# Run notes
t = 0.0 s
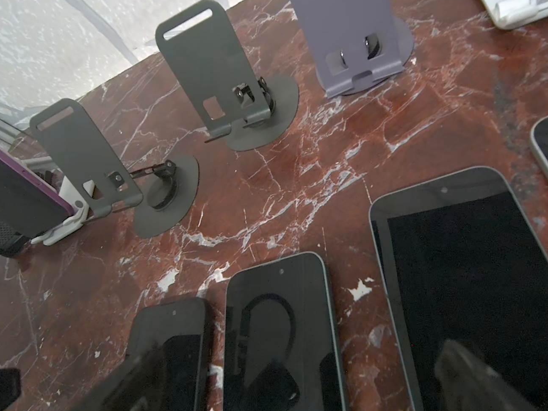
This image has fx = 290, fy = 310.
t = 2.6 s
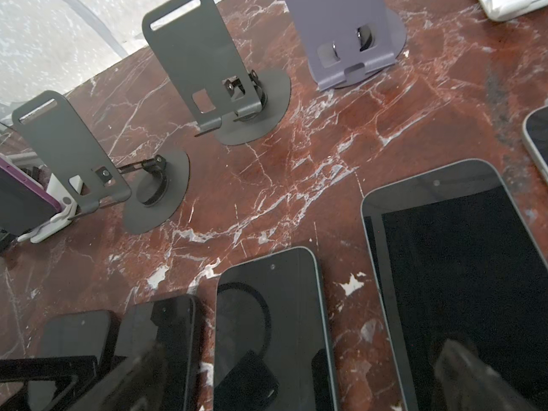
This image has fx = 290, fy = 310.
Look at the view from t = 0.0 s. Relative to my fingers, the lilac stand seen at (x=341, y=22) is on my right.
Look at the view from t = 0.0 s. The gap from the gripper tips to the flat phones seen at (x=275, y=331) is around eight centimetres.
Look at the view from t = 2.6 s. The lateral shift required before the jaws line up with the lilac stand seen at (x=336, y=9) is three centimetres right.
